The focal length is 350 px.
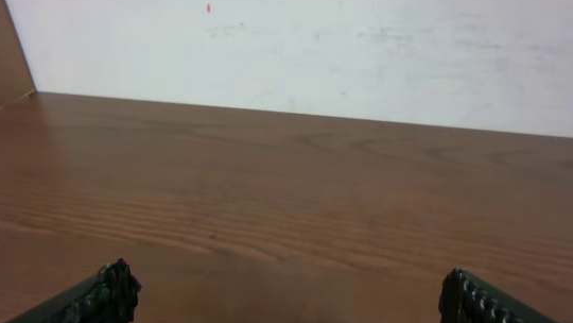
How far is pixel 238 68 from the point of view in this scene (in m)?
0.584

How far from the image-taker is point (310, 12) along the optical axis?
1.733 ft

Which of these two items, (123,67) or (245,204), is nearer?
(245,204)

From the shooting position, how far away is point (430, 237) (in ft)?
1.169

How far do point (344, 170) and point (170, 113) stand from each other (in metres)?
0.318

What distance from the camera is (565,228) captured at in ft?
1.243

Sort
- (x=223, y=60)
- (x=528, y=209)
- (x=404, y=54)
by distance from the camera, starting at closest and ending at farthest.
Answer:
(x=528, y=209)
(x=404, y=54)
(x=223, y=60)

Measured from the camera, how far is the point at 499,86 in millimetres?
550

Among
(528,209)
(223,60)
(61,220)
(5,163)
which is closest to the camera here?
(61,220)

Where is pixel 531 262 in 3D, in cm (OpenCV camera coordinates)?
(24.0, 10.0, 33.2)

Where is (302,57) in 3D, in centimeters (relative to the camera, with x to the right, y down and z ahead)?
(2.7, -16.8, 56.3)

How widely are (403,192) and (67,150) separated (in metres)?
0.451

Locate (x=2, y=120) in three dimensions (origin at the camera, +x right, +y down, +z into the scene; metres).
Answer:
(-0.448, -0.064, 0.542)

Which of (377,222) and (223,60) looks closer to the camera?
(377,222)

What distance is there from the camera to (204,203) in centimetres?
38.7

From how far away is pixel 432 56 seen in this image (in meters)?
0.540

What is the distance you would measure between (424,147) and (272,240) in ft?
1.019

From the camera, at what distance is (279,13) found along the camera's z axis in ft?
1.752

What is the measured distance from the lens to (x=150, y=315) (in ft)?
0.871

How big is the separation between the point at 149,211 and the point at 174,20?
33.8cm

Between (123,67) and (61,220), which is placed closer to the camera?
(61,220)

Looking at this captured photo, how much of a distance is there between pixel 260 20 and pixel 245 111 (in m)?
0.152

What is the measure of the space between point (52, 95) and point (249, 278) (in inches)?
22.67
